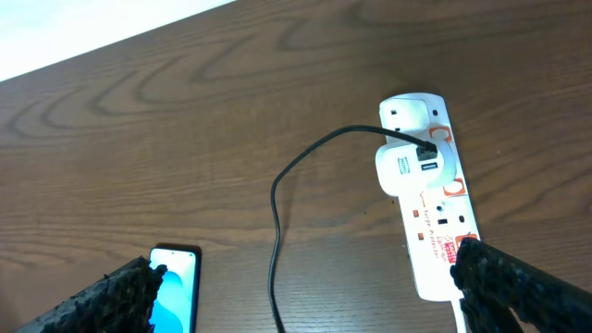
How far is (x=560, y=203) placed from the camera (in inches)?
11.21

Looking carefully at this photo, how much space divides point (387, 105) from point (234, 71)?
0.217 meters

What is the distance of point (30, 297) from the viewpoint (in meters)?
0.456

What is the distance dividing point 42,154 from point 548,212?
2.326 ft

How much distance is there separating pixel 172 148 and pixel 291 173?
0.600ft

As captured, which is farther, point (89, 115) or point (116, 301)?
point (89, 115)

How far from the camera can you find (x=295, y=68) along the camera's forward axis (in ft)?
1.285

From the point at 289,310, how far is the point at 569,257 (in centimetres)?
27.9

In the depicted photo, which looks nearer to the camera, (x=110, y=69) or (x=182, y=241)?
(x=182, y=241)

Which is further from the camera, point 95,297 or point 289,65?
point 289,65

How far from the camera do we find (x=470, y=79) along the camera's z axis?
0.327 metres

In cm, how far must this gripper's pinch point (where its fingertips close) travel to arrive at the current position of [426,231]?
23.6

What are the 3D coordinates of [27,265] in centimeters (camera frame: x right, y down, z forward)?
(-42.0, 16.0, 47.0)

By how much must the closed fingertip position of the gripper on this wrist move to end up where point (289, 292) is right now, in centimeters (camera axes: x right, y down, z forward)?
(-0.3, 11.2, 24.9)

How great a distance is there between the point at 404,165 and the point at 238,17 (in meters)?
0.322

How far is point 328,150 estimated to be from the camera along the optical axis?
36.0 cm

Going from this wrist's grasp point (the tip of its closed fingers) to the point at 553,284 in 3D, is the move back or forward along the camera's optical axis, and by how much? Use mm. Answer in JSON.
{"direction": "back", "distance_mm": 31}

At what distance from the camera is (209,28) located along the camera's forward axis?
17.49 inches

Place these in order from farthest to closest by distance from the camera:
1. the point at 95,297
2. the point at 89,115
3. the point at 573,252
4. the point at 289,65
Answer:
the point at 89,115 → the point at 289,65 → the point at 573,252 → the point at 95,297

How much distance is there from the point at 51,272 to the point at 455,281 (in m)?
0.567

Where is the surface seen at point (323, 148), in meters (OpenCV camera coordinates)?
(0.036, -0.020, 0.363)

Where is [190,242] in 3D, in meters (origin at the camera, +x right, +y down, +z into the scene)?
(-0.135, 0.102, 0.393)

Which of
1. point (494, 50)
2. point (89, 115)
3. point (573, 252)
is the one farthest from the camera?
point (89, 115)

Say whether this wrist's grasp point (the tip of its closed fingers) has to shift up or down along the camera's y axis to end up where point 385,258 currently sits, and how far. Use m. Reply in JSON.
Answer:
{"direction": "down", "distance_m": 0.065}

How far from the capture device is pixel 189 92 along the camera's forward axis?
435 millimetres

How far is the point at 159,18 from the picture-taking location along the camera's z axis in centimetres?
45.8

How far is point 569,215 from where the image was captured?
0.281 meters
